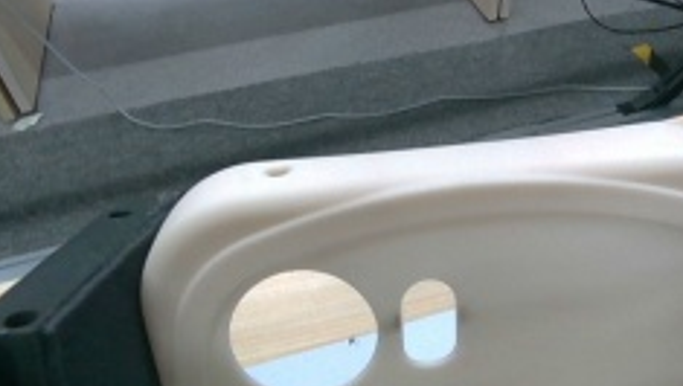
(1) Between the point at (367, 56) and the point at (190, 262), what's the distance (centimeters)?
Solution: The direct distance between the point at (367, 56) and the point at (190, 262) works out to 157.2 centimeters.
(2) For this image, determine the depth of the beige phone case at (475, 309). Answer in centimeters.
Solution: Measured from the camera, the beige phone case at (475, 309) is 8.2 centimeters away.
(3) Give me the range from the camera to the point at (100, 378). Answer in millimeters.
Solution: From the viewpoint of this photo, the point at (100, 378) is 74 millimeters away.
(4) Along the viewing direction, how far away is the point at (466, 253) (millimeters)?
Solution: The estimated depth of the point at (466, 253) from the camera is 78 millimeters.
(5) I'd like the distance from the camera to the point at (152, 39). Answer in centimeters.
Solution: The point at (152, 39) lies at roughly 176.1 centimeters from the camera.
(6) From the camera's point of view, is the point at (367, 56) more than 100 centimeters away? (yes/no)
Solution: yes
